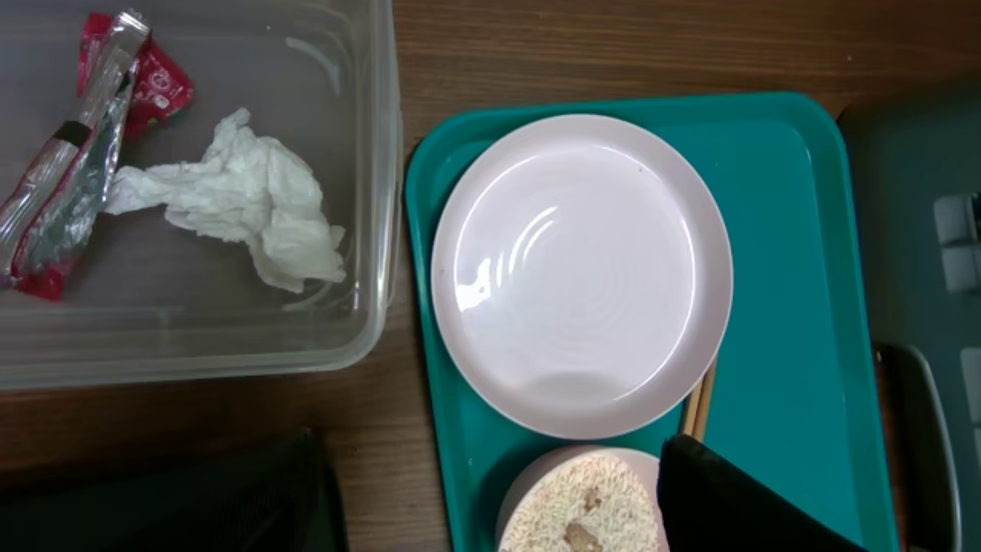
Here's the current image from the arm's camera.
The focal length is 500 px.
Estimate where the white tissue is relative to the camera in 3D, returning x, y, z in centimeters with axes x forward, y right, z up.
(22.6, -11.4, 3.7)
